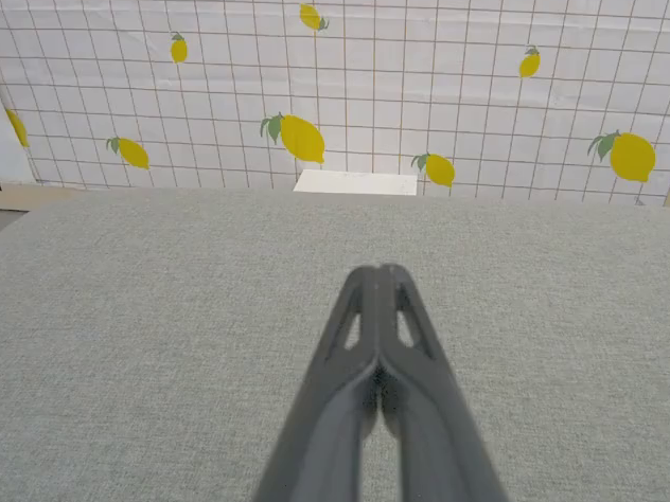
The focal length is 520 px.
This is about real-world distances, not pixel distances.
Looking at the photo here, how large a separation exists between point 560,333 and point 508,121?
0.679 m

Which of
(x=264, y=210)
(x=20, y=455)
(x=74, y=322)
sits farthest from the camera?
(x=264, y=210)

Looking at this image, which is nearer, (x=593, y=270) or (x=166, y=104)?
(x=593, y=270)

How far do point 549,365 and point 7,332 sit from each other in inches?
12.54

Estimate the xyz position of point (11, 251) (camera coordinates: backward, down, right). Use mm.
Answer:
(-413, 0, -254)

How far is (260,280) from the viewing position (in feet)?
1.132

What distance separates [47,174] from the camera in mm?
1101

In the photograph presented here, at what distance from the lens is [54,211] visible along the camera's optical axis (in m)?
0.470

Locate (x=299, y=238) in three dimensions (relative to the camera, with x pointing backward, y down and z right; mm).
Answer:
(-389, -10, -27)

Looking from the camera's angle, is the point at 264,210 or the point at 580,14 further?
the point at 580,14

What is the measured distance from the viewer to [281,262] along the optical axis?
361 millimetres

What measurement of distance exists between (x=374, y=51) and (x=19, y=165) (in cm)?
78.4

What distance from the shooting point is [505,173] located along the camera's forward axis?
0.942 meters

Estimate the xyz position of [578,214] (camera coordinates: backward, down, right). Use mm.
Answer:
(-417, -31, 201)

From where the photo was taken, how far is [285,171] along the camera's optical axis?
3.315 ft

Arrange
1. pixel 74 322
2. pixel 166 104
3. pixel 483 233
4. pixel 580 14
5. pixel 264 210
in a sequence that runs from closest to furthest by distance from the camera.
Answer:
pixel 74 322, pixel 483 233, pixel 264 210, pixel 580 14, pixel 166 104

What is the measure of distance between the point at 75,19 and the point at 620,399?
1000 mm

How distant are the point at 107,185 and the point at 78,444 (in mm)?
934

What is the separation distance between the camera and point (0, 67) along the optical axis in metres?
0.975

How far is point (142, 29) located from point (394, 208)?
0.690m

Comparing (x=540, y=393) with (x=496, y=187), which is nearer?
(x=540, y=393)

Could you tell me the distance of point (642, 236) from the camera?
1.252 feet

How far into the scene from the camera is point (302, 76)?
0.899 m
